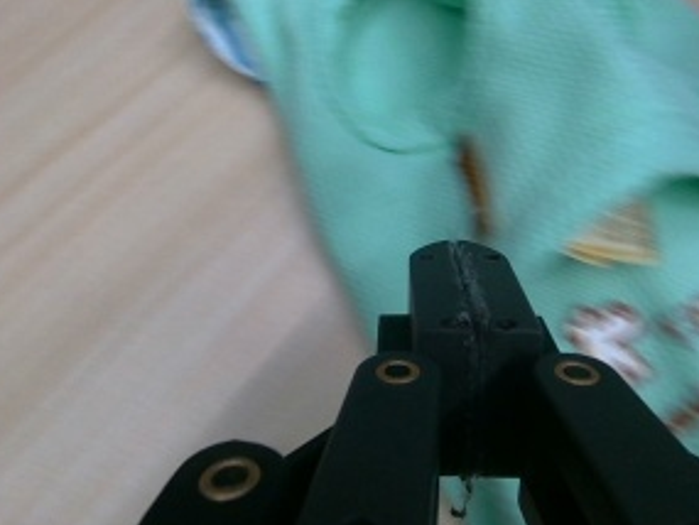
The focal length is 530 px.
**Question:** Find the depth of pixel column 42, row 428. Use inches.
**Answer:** 5.7 in

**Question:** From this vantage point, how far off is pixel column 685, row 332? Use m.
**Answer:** 0.139 m

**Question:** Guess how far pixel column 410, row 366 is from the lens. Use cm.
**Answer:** 7.3 cm

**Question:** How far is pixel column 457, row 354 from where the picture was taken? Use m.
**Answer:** 0.076 m

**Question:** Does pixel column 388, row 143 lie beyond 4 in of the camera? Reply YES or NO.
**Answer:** YES

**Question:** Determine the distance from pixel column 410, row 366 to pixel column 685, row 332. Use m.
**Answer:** 0.108 m

